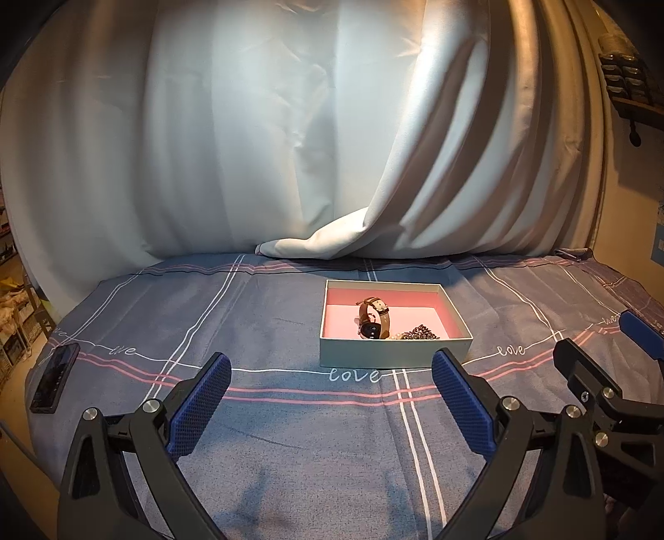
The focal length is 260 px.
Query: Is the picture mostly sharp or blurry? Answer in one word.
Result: Sharp
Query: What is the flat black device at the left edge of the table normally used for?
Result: Making calls and using apps
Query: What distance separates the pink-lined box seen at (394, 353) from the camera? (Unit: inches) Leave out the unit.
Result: 11.5
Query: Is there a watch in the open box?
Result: Yes, a watch with a brown strap is in the box.
